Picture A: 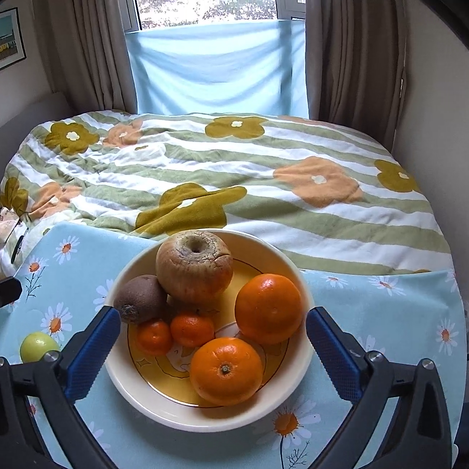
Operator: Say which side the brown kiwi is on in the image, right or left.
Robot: Left
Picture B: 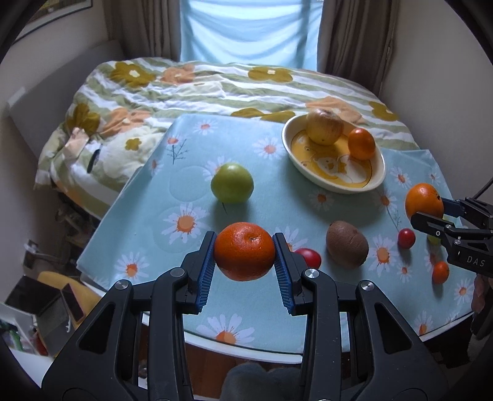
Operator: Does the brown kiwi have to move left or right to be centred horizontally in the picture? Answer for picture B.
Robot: Left
